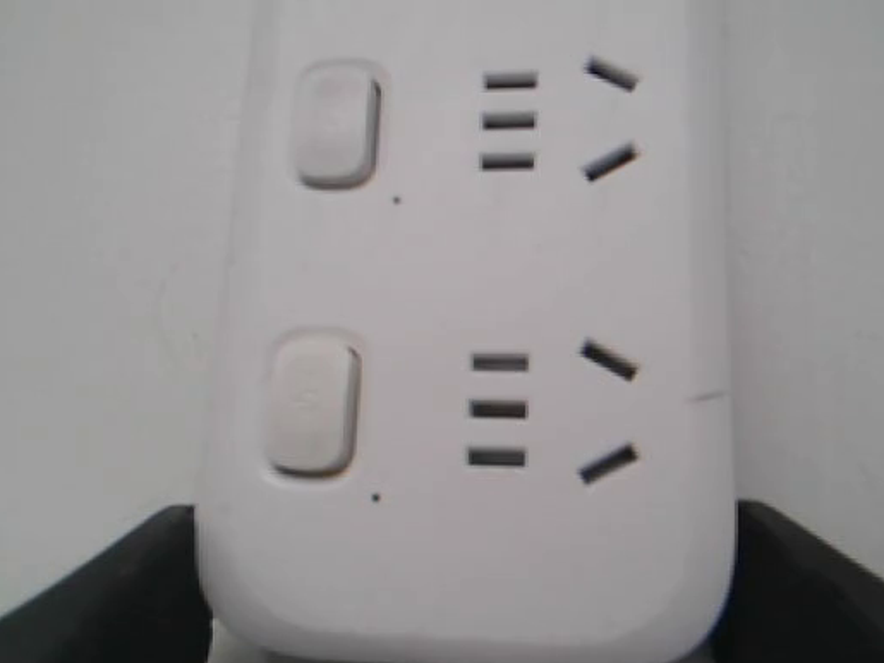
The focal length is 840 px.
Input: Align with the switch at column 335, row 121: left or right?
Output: left
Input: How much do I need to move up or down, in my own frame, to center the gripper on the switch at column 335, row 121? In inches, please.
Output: up: 2.5 inches
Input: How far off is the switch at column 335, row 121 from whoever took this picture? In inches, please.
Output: 4.8 inches
